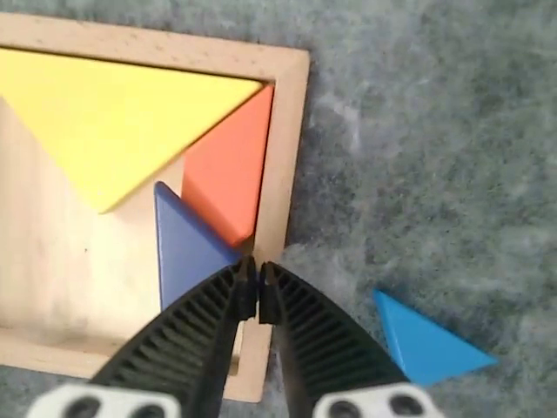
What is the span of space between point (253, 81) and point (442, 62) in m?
0.061

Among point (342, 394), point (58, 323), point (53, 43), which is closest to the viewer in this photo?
point (342, 394)

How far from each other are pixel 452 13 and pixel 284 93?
0.059 metres

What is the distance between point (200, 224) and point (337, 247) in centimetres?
4.8

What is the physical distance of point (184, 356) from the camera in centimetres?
8.6

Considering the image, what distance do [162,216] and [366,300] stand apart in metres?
0.077

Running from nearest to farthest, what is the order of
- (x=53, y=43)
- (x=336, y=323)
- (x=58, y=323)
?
1. (x=336, y=323)
2. (x=53, y=43)
3. (x=58, y=323)

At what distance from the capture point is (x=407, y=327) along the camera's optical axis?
5.27 inches

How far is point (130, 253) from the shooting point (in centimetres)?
14.0

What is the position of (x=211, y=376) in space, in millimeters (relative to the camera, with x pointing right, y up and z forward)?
(-17, -37, 86)

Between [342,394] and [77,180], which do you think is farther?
[77,180]

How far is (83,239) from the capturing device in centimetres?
14.1

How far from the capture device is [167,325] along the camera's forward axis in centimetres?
9.5

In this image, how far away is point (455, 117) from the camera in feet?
0.425

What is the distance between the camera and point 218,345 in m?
0.093

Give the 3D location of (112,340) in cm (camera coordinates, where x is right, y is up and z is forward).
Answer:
(-6.4, -4.9, 14.6)

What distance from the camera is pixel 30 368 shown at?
0.465 feet

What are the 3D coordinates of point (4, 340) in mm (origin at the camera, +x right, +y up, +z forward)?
(-102, -48, 142)

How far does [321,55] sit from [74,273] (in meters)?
0.116

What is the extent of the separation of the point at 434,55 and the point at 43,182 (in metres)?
0.139

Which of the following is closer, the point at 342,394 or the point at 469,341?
the point at 342,394

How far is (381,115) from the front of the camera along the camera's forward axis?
5.14 inches
